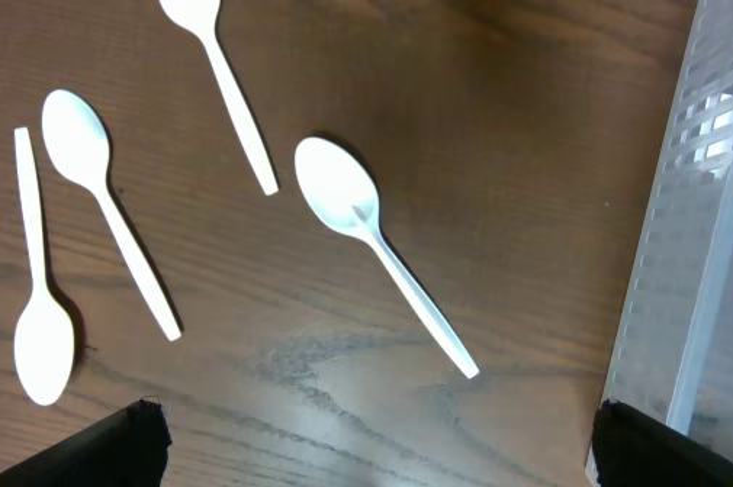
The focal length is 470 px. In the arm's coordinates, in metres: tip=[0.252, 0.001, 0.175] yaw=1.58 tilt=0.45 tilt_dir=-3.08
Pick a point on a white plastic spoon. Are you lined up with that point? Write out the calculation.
White plastic spoon: pixel (44, 335)
Spot straight below the gripper: (381, 314)
Error right in the image ≈ -0.204 m
Error up in the image ≈ -0.015 m
Image right, in the arm's axes = (cos(yaw), sin(yaw)) = (cos(1.58), sin(1.58)) = (-0.009, 1.000)
Image up, in the arm's axes = (-sin(yaw), cos(yaw)) = (-1.000, -0.009)
Move = error right · image right + error up · image up = -0.204 · (-0.009, 1.000) + (-0.015) · (-1.000, -0.009) = (0.017, -0.204) m
Goal = tip + move = (0.252, 0.001) + (0.017, -0.204) = (0.269, -0.203) m
Length of the move = √(0.017² + (-0.204)²) = 0.205 m
Lined up (within 0.02 m)? 0.205 ≥ 0.02, so no
